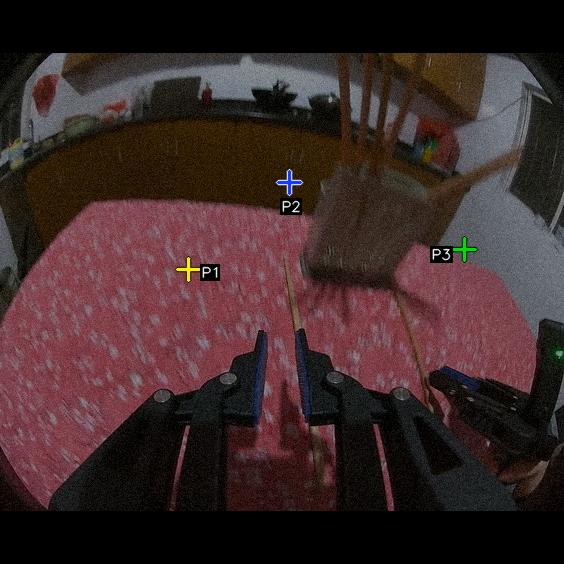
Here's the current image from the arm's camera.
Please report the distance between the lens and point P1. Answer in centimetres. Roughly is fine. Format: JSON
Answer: {"result_cm": 24}
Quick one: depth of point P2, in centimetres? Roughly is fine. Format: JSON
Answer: {"result_cm": 127}
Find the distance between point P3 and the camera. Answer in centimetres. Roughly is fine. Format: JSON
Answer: {"result_cm": 138}
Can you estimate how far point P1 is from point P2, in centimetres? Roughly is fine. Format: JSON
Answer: {"result_cm": 121}
